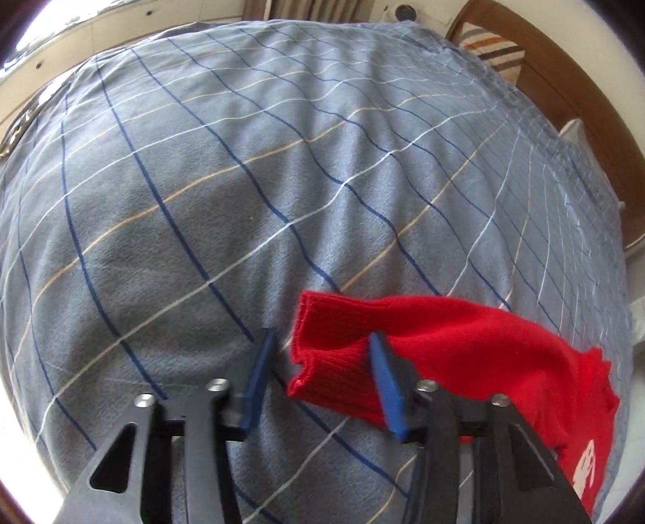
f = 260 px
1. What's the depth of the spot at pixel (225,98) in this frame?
about 16.7 cm
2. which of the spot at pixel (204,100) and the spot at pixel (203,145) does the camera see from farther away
the spot at pixel (204,100)
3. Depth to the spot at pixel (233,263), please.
about 11.4 cm
